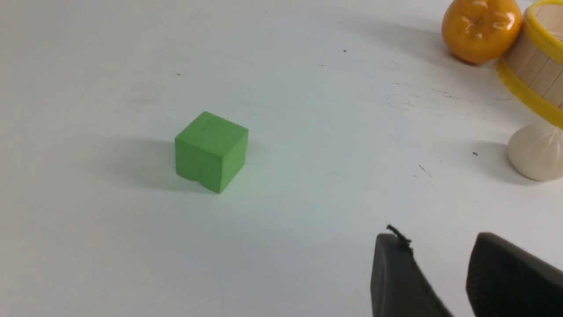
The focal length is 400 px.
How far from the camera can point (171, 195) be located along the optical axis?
0.858 ft

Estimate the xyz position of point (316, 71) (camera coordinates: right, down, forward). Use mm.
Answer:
(33, -94, 405)

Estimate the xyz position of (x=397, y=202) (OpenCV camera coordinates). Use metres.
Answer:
(0.083, 0.029, 0.292)

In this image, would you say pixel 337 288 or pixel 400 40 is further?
pixel 400 40

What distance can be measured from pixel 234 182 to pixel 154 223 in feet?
0.202

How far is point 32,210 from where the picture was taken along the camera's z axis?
0.773ft

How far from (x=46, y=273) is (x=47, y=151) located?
9.5 centimetres

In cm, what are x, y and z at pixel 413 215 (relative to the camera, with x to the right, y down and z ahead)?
(9.2, 3.7, 28.5)

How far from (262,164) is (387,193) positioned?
0.096 m

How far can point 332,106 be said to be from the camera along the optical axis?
0.366 meters

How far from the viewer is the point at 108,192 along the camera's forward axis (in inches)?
10.02

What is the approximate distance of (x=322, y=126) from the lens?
0.341 metres

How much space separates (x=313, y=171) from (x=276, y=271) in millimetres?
92

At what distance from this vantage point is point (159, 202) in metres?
0.256

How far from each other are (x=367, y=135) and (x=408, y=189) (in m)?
0.063

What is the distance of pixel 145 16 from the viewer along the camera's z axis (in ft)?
1.400

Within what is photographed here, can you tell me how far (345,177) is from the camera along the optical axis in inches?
11.84

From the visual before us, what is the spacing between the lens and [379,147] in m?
0.335

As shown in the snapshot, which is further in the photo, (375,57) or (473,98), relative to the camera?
(375,57)

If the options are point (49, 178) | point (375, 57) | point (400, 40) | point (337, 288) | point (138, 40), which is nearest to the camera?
point (337, 288)

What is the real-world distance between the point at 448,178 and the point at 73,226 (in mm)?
271

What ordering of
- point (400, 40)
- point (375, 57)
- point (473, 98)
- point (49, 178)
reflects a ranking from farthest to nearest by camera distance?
point (400, 40) → point (375, 57) → point (473, 98) → point (49, 178)

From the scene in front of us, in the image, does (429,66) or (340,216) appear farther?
(429,66)
